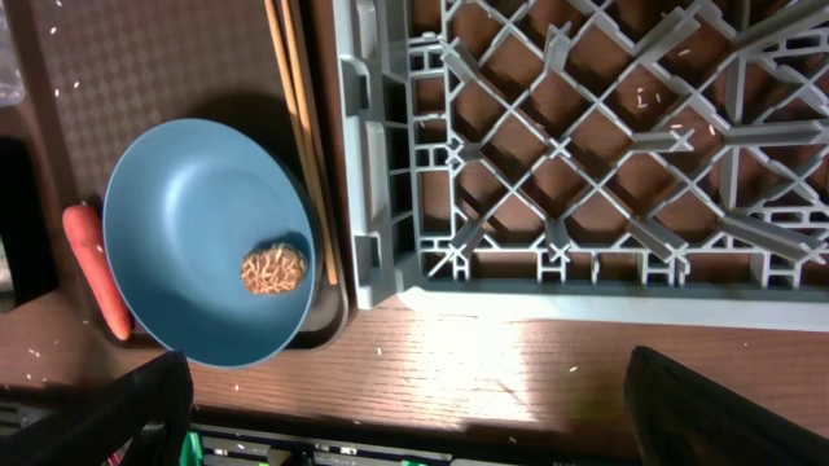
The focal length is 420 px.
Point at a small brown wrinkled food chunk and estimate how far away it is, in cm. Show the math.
Position in the image: (275, 267)
Edges: (273, 246), (273, 293)
Span in the image = 293 − 246 = 47 px
True span ≈ 3.9 cm
Depth = focal length × true span / span in the image = 420 × 3.9 / 47 = 34.9 cm
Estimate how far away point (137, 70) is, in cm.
37.2
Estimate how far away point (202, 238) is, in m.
0.382
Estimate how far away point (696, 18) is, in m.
0.252
